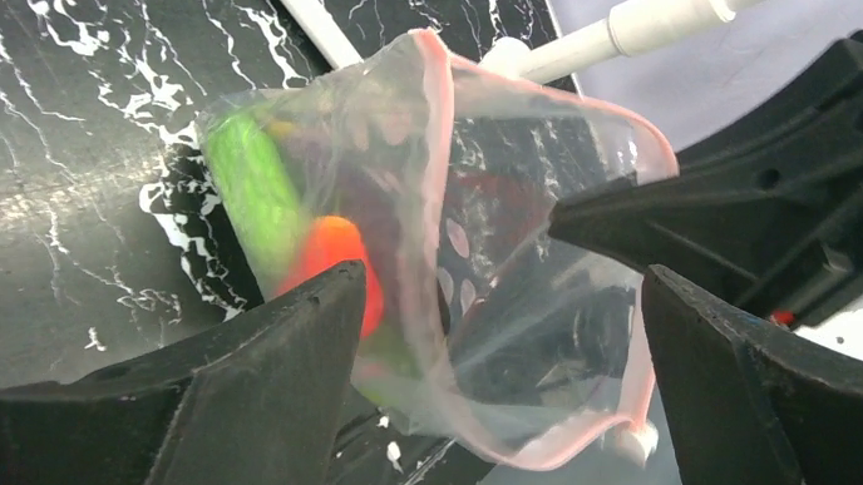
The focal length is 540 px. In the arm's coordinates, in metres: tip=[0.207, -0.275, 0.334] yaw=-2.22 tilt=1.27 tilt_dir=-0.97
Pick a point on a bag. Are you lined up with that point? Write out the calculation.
Bag: at (521, 349)
Spot straight below the gripper: (169, 317)
Offset right in the picture ≈ 0.065 m
Offset up in the picture ≈ -0.020 m
Picture right, in the arm's axes = (cos(yaw), sin(yaw)) = (cos(-2.22), sin(-2.22)) = (-0.605, -0.797)
Picture up, in the arm's axes = (-sin(yaw), cos(yaw)) = (0.797, -0.605)
Move = offset right × picture right + offset up × picture up = 0.065 × (-0.605, -0.797) + (-0.020) × (0.797, -0.605) = (-0.055, -0.040) m
Goal = tip + move = (0.207, -0.275) + (-0.055, -0.040) = (0.152, -0.315) m
Length of the move = √((-0.055)² + (-0.040)²) = 0.068 m
Lined up (within 0.02 m)? 0.068 ≥ 0.02, so no
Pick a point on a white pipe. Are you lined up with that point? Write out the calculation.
White pipe: at (306, 8)
Spot straight below the gripper: (169, 317)
Offset right in the picture ≈ 0.058 m
Offset up in the picture ≈ 0.256 m
Picture right, in the arm's axes = (cos(yaw), sin(yaw)) = (cos(-2.22), sin(-2.22)) = (-0.605, -0.797)
Picture up, in the arm's axes = (-sin(yaw), cos(yaw)) = (0.797, -0.605)
Move = offset right × picture right + offset up × picture up = 0.058 × (-0.605, -0.797) + 0.256 × (0.797, -0.605) = (0.169, -0.201) m
Goal = tip + move = (0.207, -0.275) + (0.169, -0.201) = (0.376, -0.476) m
Length of the move = √(0.169² + (-0.201)²) = 0.263 m
Lined up (within 0.02 m)? 0.263 ≥ 0.02, so no
